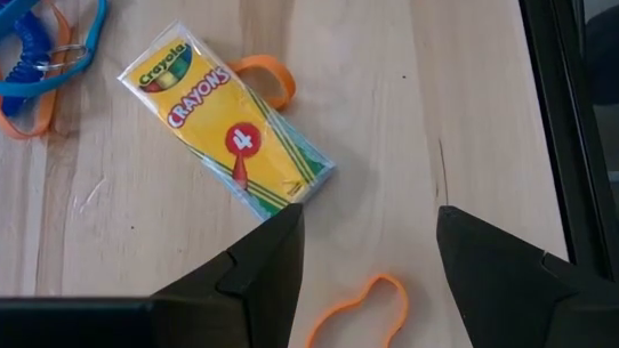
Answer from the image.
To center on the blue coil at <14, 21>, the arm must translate left.
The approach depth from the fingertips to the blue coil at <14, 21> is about 4 in.
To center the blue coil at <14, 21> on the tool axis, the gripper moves 6 in left and 2 in up.
